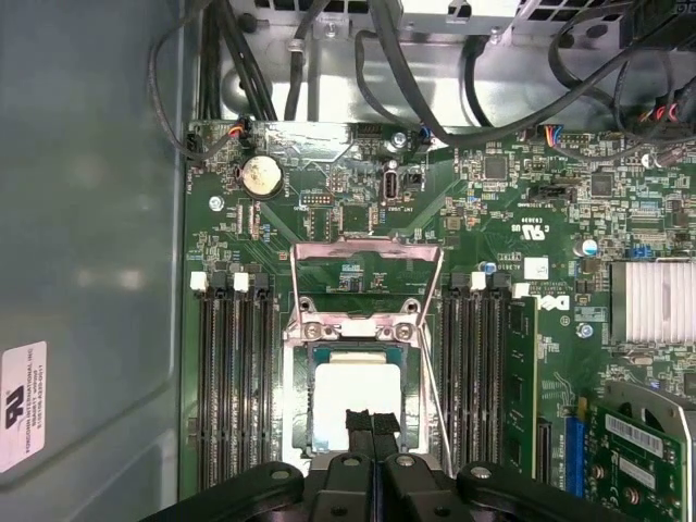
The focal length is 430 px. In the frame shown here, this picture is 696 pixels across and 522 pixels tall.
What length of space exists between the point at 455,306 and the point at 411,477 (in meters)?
0.13

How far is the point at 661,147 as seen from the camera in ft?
0.76

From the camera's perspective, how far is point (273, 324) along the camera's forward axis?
224 millimetres

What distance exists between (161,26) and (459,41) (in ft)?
0.52

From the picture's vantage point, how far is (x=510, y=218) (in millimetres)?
231

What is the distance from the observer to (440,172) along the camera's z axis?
230 millimetres

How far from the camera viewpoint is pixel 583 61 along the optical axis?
0.25m

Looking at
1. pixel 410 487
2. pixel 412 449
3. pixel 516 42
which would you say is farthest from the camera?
pixel 516 42

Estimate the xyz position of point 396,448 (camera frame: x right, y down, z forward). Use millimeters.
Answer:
(15, 56, 133)

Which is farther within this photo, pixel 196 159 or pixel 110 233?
pixel 196 159

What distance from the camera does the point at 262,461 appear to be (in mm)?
222

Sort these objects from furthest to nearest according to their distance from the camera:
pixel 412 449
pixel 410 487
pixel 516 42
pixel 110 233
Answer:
1. pixel 516 42
2. pixel 412 449
3. pixel 110 233
4. pixel 410 487

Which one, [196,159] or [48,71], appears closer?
[48,71]

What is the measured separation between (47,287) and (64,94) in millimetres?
59

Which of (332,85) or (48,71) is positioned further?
(332,85)

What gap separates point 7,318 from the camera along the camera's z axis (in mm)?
107

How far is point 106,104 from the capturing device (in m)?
0.15

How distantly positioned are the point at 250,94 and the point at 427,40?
0.346ft

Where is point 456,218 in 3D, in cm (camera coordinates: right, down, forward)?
(5.7, -2.5, 22.7)

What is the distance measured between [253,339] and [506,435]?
0.460ft

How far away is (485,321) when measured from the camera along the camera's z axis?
0.23 m

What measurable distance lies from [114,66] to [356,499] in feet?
0.54

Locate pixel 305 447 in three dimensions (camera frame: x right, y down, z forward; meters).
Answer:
(-0.022, 0.094, 0.222)
